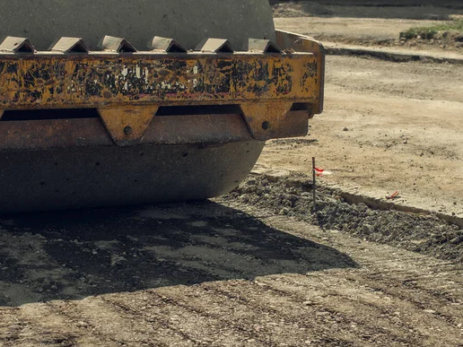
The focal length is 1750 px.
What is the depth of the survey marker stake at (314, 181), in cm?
1098.8
